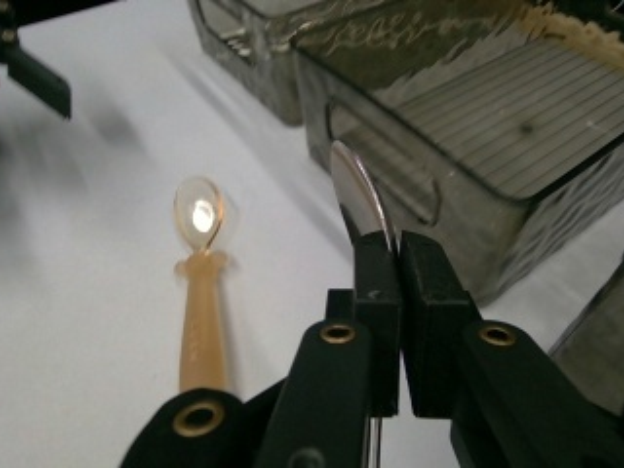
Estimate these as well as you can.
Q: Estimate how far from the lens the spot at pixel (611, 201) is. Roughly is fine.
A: approximately 21 centimeters
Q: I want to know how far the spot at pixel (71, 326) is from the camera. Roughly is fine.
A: approximately 22 centimeters
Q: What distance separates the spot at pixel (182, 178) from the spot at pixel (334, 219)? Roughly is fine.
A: approximately 11 centimeters
